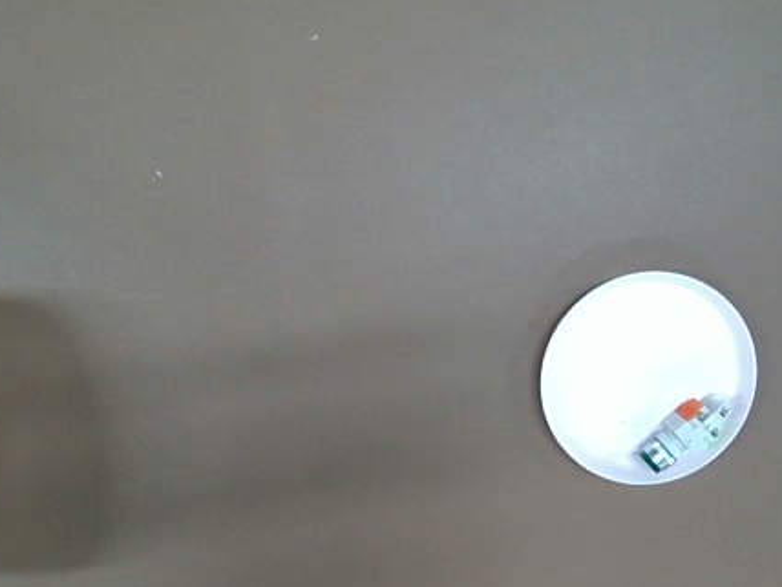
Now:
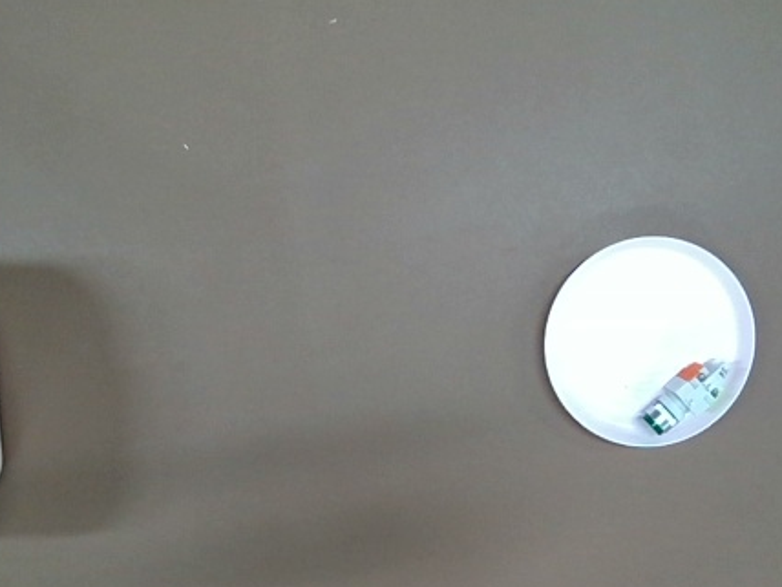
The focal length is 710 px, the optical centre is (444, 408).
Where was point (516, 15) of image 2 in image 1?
[512, 31]
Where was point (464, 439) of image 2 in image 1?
[458, 475]
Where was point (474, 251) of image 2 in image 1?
[467, 284]
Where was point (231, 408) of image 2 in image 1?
[215, 445]
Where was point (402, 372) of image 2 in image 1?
[393, 408]
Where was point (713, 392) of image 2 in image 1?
[713, 432]
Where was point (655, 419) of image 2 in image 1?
[652, 457]
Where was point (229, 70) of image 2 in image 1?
[203, 89]
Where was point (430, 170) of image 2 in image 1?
[420, 199]
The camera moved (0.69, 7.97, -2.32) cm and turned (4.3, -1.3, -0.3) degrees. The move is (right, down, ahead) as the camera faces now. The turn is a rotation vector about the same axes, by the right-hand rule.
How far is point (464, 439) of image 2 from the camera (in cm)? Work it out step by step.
Match in image 1: (458, 475)
Lens distortion: small
Corrected for the turn = (458, 475) rotated by (-4.3, 1.3, 0.3) degrees = (474, 529)
Parallax in y = 529 - 439 = 90 px
Pixels from centre = 529 - 408 = 121 px
Depth = (focal length * move down - pixels from centre * move ahead) / parallax = (710 * 7.97 - 121 * (-2.32)) / 90 = (5658.7 - (-280.72)) / 90 = 5939.42 / 90 = 66.0 cm
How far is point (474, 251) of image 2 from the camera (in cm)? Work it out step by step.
Match in image 1: (467, 284)
Lens distortion: small
Corrected for the turn = (467, 284) rotated by (-4.3, 1.3, 0.3) degrees = (483, 338)
Parallax in y = 338 - 251 = 87 px
Pixels from centre = 338 - 408 = -70 px
Depth = (focal length * move down - pixels from centre * move ahead) / parallax = (710 * 7.97 - (-70) * (-2.32)) / 87 = (5658.7 - 162.4) / 87 = 5496.3 / 87 = 63.2 cm
